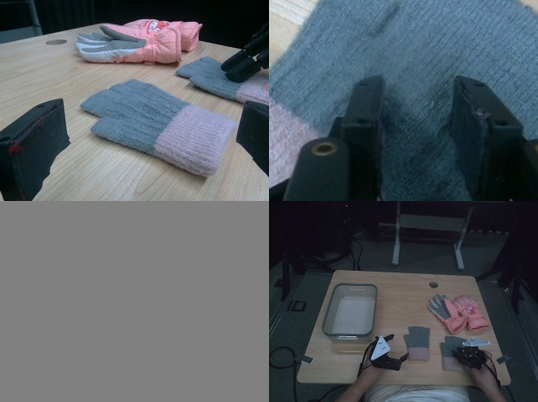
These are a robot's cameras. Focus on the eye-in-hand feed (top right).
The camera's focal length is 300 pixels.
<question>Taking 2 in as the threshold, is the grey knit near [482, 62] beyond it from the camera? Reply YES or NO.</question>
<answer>YES</answer>
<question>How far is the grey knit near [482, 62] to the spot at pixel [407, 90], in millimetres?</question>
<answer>~28 mm</answer>
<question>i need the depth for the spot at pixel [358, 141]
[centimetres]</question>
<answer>~7 cm</answer>
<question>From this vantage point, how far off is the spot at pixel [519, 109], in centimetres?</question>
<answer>~10 cm</answer>
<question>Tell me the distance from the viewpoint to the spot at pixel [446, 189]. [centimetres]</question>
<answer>~9 cm</answer>
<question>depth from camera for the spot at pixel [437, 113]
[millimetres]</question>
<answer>~98 mm</answer>
